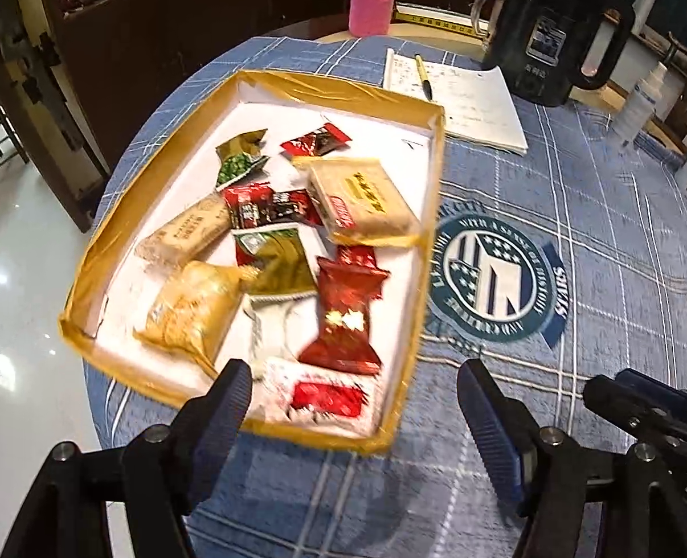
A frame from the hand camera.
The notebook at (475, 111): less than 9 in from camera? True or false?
False.
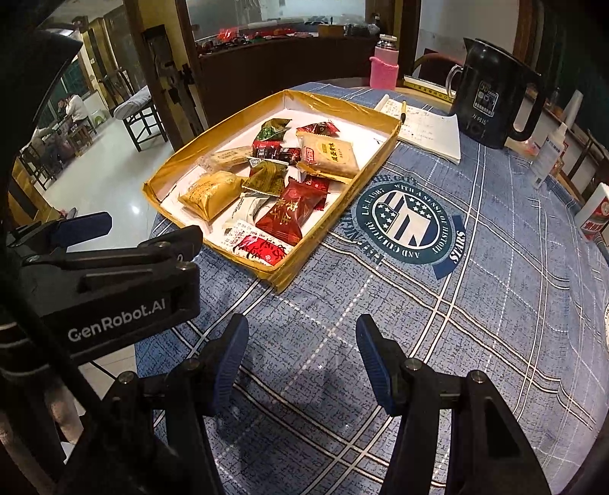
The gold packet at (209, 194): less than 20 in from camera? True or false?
True.
